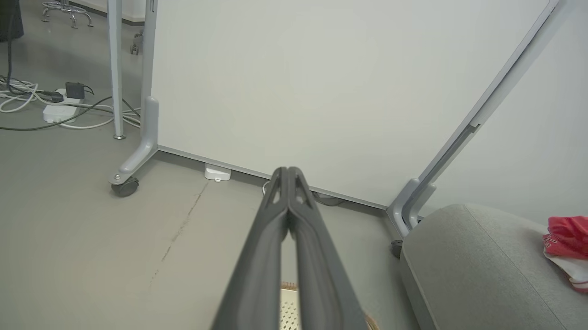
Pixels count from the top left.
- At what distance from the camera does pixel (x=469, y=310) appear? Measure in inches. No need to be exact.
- Roughly 17 in from the viewpoint.
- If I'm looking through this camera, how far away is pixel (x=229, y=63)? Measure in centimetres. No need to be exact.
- Roughly 63 cm.
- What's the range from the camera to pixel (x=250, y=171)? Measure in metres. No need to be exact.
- Pixel (x=250, y=171) sits about 0.83 m away.
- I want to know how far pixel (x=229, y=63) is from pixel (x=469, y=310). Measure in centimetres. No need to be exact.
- Estimated: 82 cm.
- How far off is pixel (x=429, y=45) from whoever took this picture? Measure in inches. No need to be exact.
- About 24 in.
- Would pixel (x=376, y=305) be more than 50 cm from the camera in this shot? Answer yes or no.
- Yes
